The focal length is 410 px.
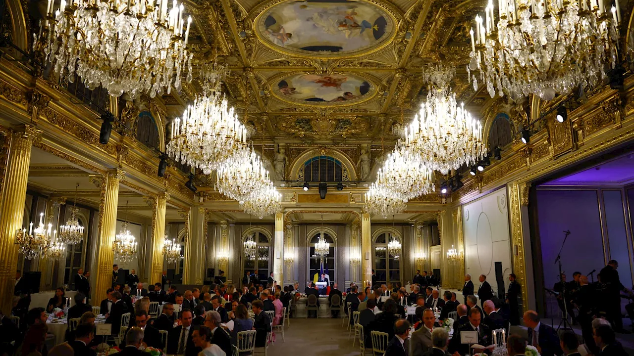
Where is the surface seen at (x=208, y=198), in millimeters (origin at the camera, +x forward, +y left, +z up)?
(17750, 4631, -880)

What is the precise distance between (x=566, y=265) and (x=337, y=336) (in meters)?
7.72

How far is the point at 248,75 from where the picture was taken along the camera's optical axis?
11703 millimetres

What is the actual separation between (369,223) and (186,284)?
302 inches

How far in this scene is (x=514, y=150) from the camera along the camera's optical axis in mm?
11781

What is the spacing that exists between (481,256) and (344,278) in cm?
1068

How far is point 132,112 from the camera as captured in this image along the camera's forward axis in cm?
1142

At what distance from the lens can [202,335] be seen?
447cm

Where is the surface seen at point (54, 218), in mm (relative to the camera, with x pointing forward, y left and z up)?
(15242, 9656, -1483)

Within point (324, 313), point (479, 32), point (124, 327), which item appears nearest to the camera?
point (479, 32)

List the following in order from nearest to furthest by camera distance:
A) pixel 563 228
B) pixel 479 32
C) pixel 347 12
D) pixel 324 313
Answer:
pixel 479 32 → pixel 347 12 → pixel 563 228 → pixel 324 313

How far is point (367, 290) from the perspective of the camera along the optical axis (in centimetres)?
1229

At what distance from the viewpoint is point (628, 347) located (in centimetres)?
833

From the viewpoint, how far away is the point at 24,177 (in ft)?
24.7

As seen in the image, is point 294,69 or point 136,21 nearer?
point 136,21

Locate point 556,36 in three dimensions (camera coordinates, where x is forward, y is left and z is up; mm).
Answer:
(4383, -2530, 1494)

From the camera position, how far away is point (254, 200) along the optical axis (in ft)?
44.8

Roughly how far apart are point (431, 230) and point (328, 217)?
6.16 m

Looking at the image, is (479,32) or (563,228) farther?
(563,228)

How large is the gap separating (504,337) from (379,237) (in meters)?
20.4

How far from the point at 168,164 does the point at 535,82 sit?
1129cm

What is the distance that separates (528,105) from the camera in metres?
11.3
